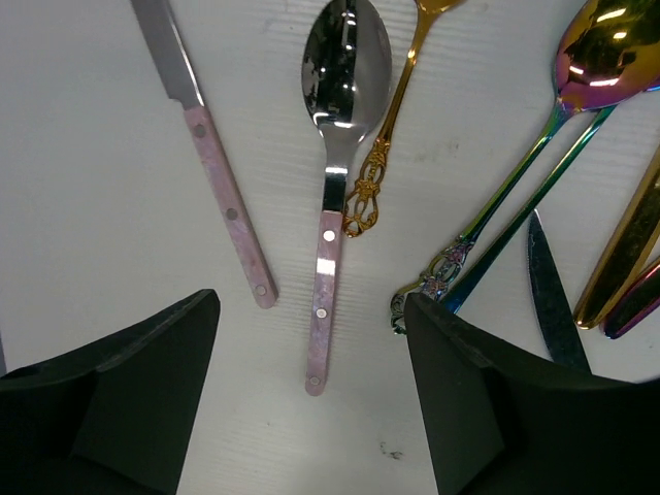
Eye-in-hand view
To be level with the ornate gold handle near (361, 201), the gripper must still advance 0.074 m.
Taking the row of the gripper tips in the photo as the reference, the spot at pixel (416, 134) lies above it.
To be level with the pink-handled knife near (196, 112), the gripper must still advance 0.107 m.
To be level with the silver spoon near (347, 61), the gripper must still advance 0.088 m.
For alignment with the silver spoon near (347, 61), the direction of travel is right.
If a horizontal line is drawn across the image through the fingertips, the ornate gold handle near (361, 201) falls above it.
